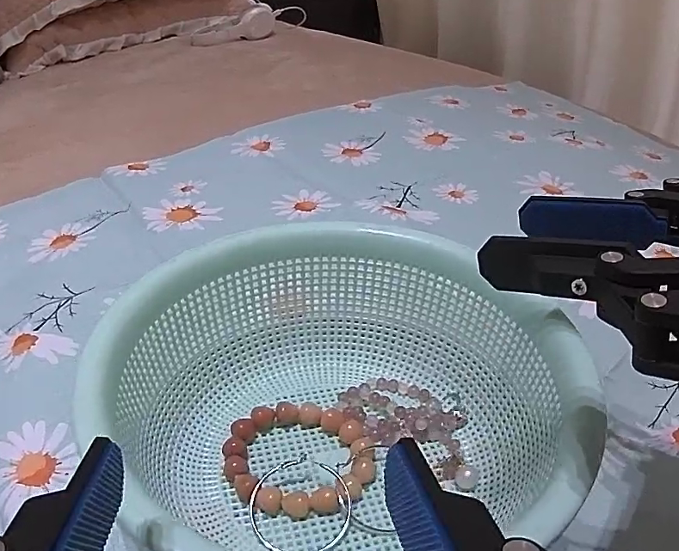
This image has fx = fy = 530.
How far off is pixel column 76, row 314 from whoever took this picture?
Options: 310 millimeters | 602 millimeters | 159 millimeters | 1169 millimeters
310 millimeters
depth of pixel column 407, row 213
Options: 161 millimeters | 265 millimeters | 437 millimeters | 720 millimeters
437 millimeters
Tell me the distance between the camera and pixel column 431, row 285.
Options: 473 millimeters | 278 millimeters
278 millimeters
Compare pixel column 410, row 340 with pixel column 488, row 31: which one is closer to the camera?
Options: pixel column 410, row 340 | pixel column 488, row 31
pixel column 410, row 340
